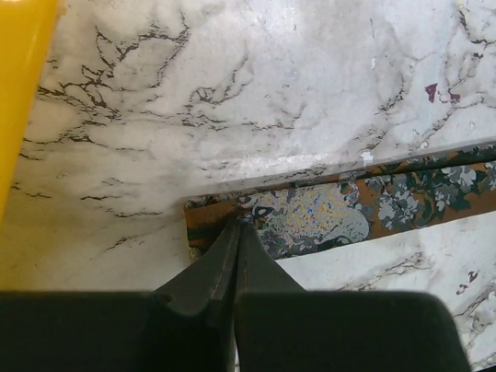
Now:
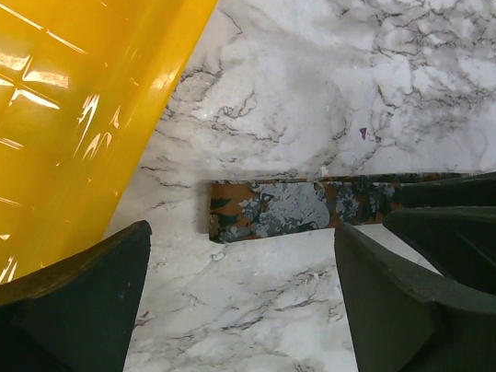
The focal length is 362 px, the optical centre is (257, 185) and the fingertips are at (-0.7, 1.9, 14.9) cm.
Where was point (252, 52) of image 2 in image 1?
out of view
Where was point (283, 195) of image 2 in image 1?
[289, 207]
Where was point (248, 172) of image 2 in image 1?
[249, 179]
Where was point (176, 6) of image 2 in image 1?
out of view
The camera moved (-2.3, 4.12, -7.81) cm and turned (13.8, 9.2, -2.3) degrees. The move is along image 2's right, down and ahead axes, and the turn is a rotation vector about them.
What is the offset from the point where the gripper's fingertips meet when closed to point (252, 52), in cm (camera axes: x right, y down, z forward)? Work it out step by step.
In image 1: out of view, so can't triangulate
Depth by eye ~ 21.7 cm
Right of the camera = (x - centre x) * depth / focal length = (252 - 257) * 21.7 / 362 = -0.3 cm
Down from the camera = (y - centre y) * depth / focal length = (52 - 185) * 21.7 / 362 = -8.0 cm
Offset = (right, down, depth) - fingertips = (-0.3, -8.0, 21.7) - (-0.7, 1.9, 14.9) = (0.4, -9.9, 6.8) cm
Between the fingers? no
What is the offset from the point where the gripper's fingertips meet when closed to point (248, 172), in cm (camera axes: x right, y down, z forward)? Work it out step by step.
In image 1: (249, 179)
Lens distortion: small
Without the rotation = (249, 179) rotated by (-13.8, -9.2, 2.3) degrees = (187, 267)
Disparity in y = 267 - 172 = 95 px
Pixels from centre = 267 - 185 = 82 px
Depth = (focal length * move down - pixels from centre * move ahead) / disparity = (362 * 4.12 - 82 * (-7.81)) / 95 = (1491.44 - (-640.42)) / 95 = 2131.86 / 95 = 22.4 cm
Right of the camera = (x - centre x) * depth / focal length = (248 - 257) * 22.4 / 362 = -0.6 cm
Down from the camera = (y - centre y) * depth / focal length = (172 - 185) * 22.4 / 362 = -0.8 cm
Offset = (right, down, depth) - fingertips = (-0.6, -0.8, 22.4) - (-0.7, 1.9, 14.9) = (0.1, -2.7, 7.5) cm
Between the fingers? no
